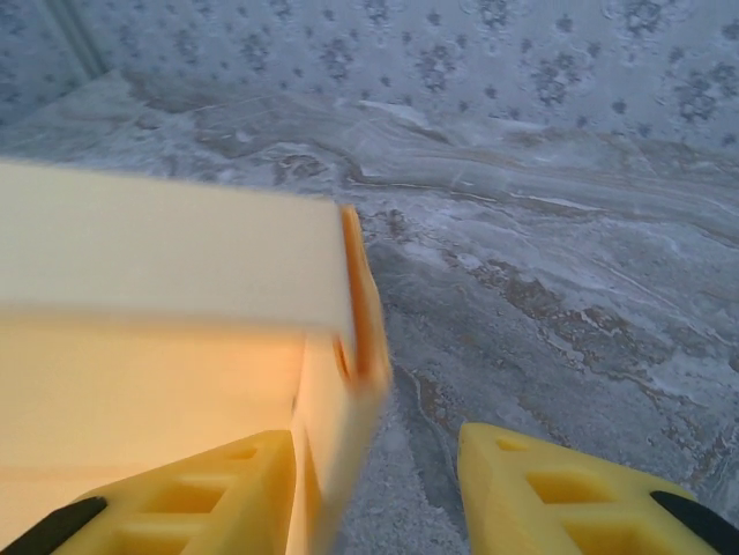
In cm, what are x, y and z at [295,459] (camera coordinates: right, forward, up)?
(-1.6, 9.4, -3.8)

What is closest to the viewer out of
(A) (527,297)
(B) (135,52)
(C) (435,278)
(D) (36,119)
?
(A) (527,297)

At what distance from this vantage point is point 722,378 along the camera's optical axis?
0.233 metres

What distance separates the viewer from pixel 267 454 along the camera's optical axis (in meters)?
0.078

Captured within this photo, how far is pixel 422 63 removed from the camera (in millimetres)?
451

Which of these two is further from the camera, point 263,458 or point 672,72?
point 672,72

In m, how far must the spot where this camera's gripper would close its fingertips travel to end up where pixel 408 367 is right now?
0.170

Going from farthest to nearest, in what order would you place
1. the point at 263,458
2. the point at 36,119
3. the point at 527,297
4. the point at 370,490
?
the point at 36,119 > the point at 527,297 > the point at 370,490 > the point at 263,458

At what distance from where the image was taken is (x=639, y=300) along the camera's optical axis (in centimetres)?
27.3

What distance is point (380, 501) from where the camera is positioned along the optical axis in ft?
0.702

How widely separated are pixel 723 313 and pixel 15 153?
686mm

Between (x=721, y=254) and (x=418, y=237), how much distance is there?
0.197m

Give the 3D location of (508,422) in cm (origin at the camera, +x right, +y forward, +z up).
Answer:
(7.1, 23.2, -7.5)

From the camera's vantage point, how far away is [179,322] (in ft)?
0.202

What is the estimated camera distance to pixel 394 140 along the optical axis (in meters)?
0.429

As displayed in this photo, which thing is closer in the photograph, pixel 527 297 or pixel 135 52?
pixel 527 297

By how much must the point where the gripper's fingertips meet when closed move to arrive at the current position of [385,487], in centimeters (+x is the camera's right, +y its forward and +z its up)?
(0.6, 12.5, -6.6)

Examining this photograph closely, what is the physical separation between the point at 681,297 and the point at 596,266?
5.1 centimetres

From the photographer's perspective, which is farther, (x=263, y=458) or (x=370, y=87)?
(x=370, y=87)

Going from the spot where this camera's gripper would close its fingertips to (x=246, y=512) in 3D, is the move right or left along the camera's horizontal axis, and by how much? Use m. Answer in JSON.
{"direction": "left", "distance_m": 0.019}

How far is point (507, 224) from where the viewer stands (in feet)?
1.088

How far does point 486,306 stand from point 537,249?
2.50 inches

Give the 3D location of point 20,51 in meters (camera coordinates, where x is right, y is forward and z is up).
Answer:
(-0.471, 0.600, 0.304)

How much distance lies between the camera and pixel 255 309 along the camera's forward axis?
0.065 m

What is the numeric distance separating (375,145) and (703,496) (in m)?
0.351

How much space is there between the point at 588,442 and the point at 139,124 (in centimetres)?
55.2

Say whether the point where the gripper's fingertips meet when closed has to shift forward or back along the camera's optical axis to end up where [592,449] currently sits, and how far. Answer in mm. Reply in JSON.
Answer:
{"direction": "forward", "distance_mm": 125}
